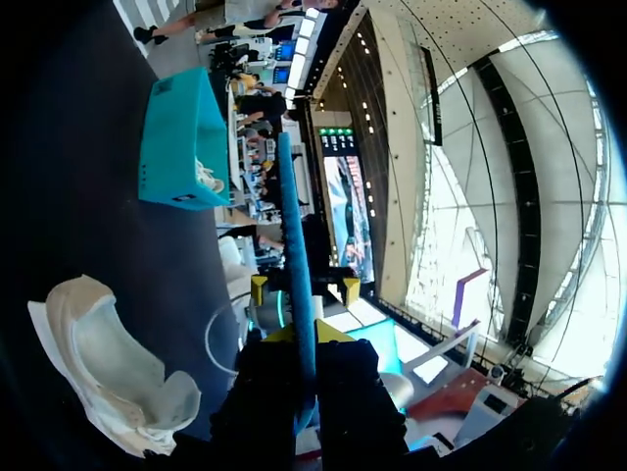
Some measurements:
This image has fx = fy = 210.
When point (423, 375) and point (478, 279) are compared by distance to the camera, the closer is point (478, 279).
With point (459, 248) set to zero depth, point (274, 71) sits at 1.2 m.
Point (438, 323) is at a depth of 4.3 m.
Comparing point (385, 242) with point (216, 152), the object at greater depth is point (385, 242).
The segment joining point (274, 71) and point (478, 279) has a length of 8.0 m.
Measured in 3D, the distance from point (438, 323) to point (423, 375) is 2.6 m.
